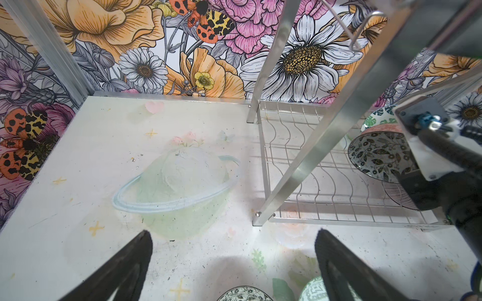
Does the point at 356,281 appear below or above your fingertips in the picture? below
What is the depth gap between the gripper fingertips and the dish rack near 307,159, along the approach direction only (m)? 0.073 m
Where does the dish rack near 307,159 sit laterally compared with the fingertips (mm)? right: 70 mm
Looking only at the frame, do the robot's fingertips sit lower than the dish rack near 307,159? yes
